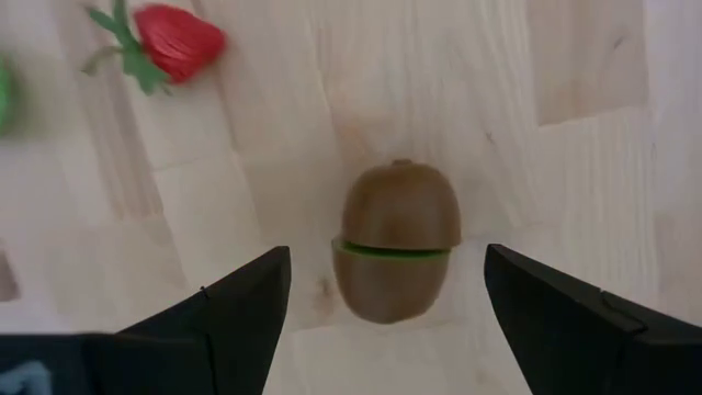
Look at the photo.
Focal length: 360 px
Measuring in pixels up from the bottom edge of the photo, is the toy kiwi at (395,255) at a lesser height than the toy strawberry at (170,43)?
Answer: yes
Suppose a caption reads 'the toy strawberry at (170,43) appears on the right side of the toy kiwi at (395,255)'. Is the caption in error?
Answer: yes
In the camera's image, would moving the toy strawberry at (170,43) straight to the right head it toward the toy kiwi at (395,255)?
Answer: yes
Discarding the one that sits lower in the picture, which of the toy strawberry at (170,43) or the toy kiwi at (395,255) is kept?
Answer: the toy strawberry
